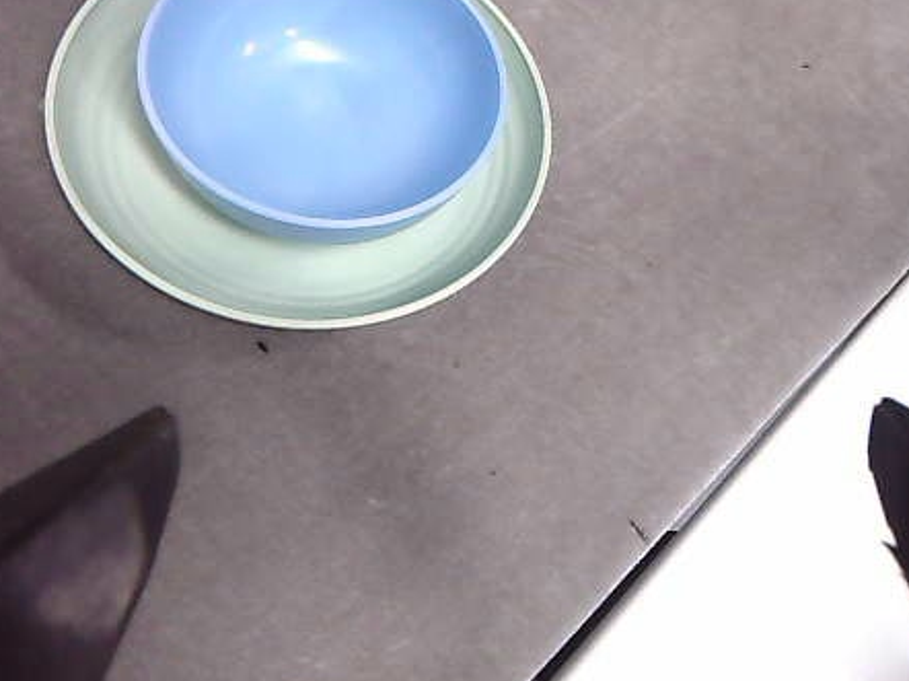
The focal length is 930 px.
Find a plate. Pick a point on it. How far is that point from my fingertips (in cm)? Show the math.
Where the fingertips would meet: at (535, 429), depth ≈ 12.3 cm
Plate: at (110, 192), depth ≈ 35.8 cm
Ahead = object depth - fingertip depth = 35.8 - 12.3 = 23.5 cm
Right of the fingertips ≈ -16.0 cm
Down from the fingertips ≈ -3.4 cm
Distance = √(ahead² + right² + down²) = √(23.5² + (-16.0)² + (-3.4)²) = 28.6 cm
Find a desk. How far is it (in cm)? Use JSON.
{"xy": [759, 81], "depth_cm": 48.7}
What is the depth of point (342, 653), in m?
0.31
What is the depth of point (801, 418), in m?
0.40
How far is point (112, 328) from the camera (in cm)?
34.6
